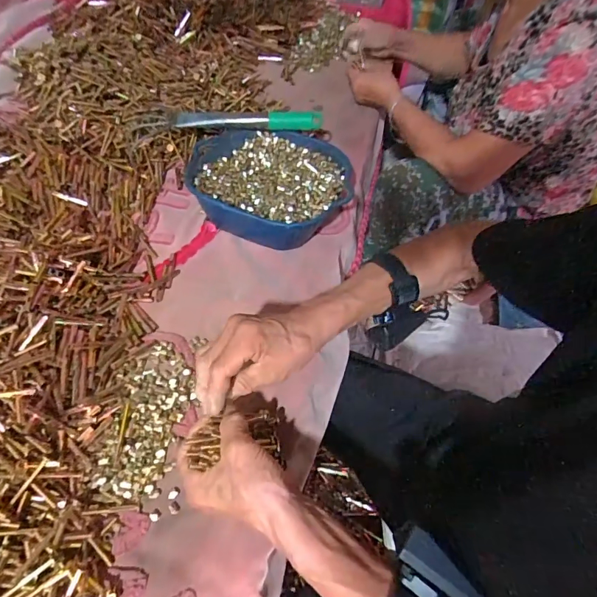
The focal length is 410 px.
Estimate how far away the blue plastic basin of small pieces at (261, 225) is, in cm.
63.7
